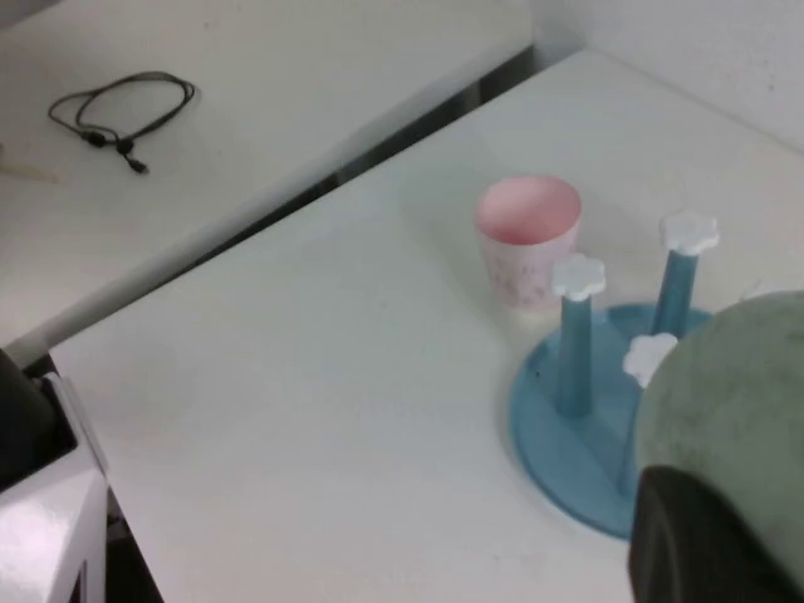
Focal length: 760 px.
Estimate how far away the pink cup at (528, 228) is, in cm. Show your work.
Actual size ~ 9.9 cm
Edge pixels: (528, 176), (528, 309)
Apparent size = 309 - 176 = 133 px
Distance = focal length * actual size / apparent size = 760 * 9.9 / 133 = 56.6 cm
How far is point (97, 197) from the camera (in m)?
0.790
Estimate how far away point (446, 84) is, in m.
0.843
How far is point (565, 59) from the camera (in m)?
0.793
